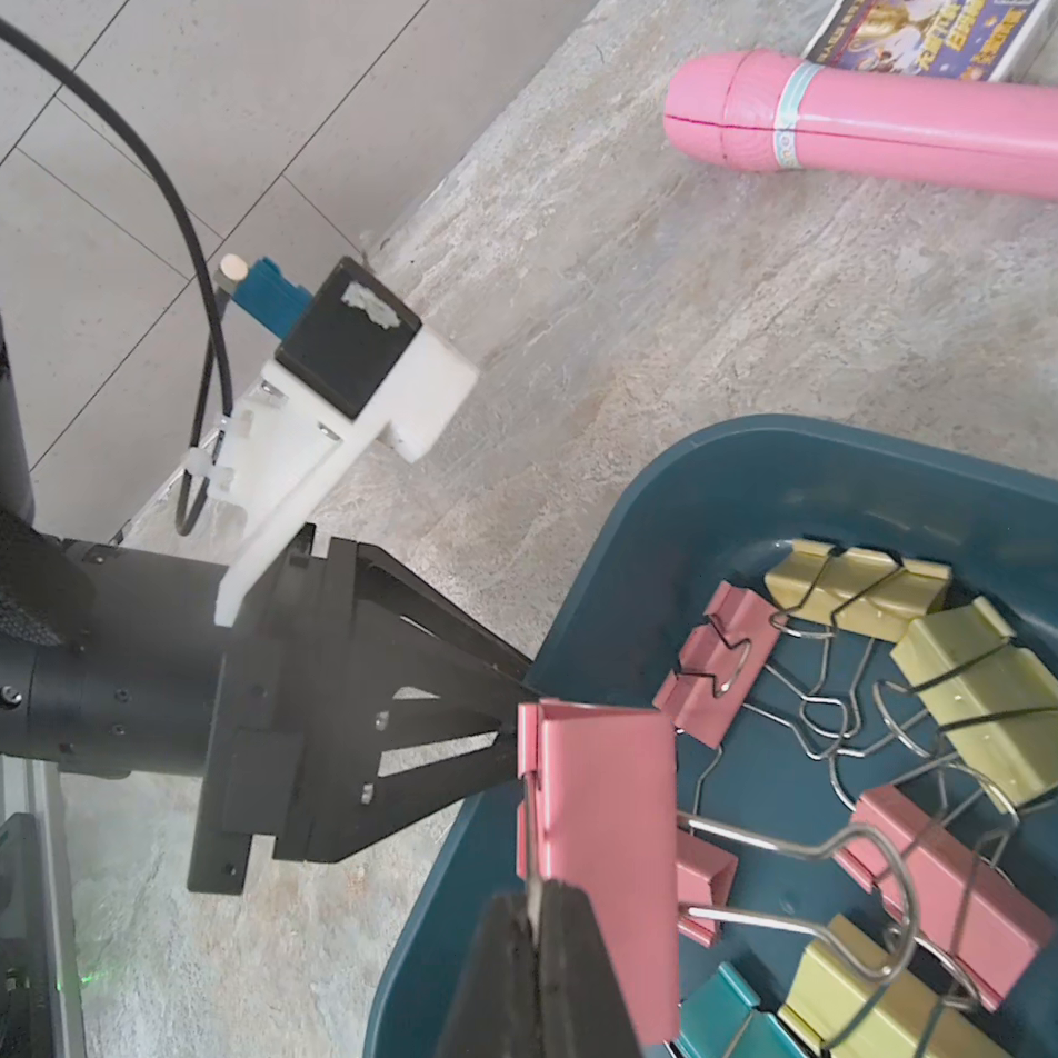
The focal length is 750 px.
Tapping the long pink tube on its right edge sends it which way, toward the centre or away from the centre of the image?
toward the centre
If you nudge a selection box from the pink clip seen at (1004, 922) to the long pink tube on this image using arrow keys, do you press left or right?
left
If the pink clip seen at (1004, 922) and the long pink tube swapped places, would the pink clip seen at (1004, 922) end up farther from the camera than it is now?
yes
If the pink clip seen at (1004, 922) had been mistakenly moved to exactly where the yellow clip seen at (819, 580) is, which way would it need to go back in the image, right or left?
right
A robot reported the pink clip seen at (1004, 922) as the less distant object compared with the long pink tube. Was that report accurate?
yes
